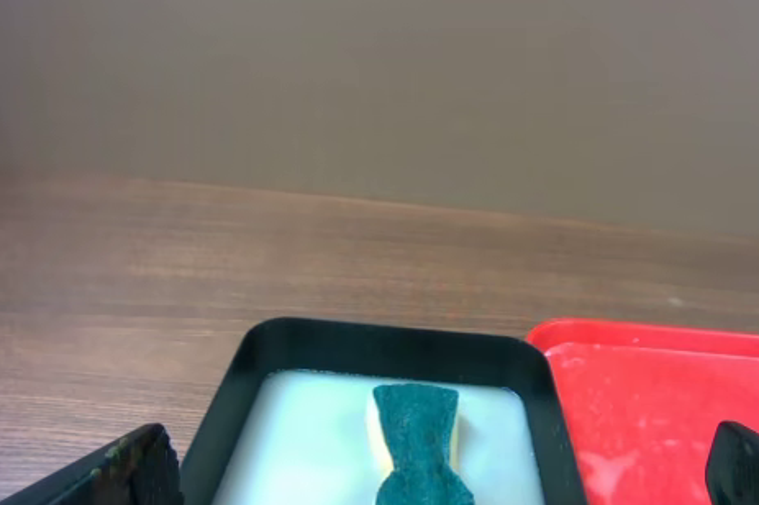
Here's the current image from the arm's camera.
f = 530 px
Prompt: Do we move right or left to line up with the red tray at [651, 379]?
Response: right

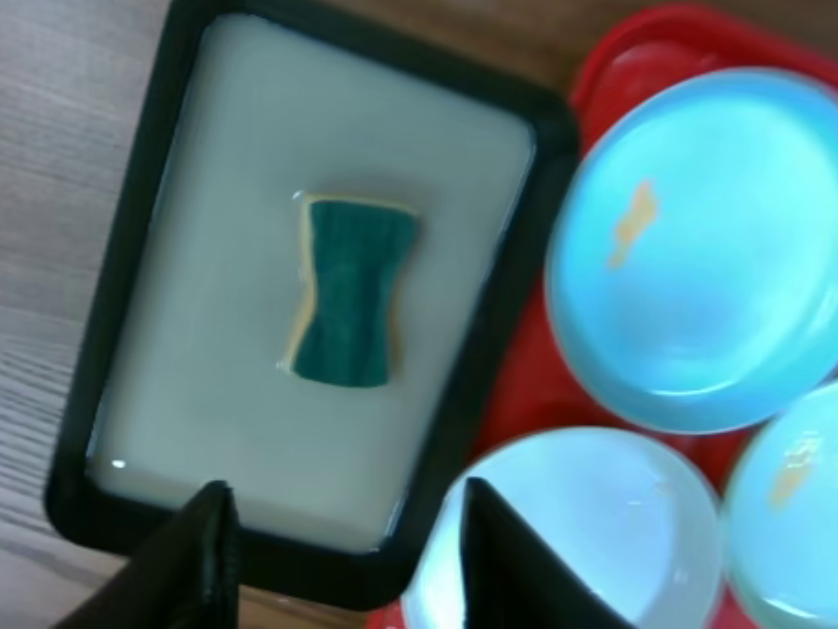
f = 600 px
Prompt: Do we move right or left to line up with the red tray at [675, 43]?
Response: right

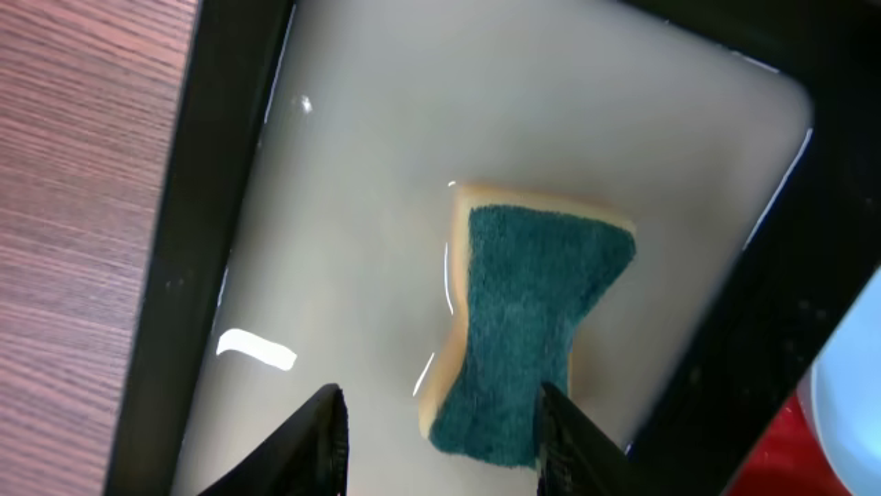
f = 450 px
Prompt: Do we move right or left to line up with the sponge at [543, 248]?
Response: right

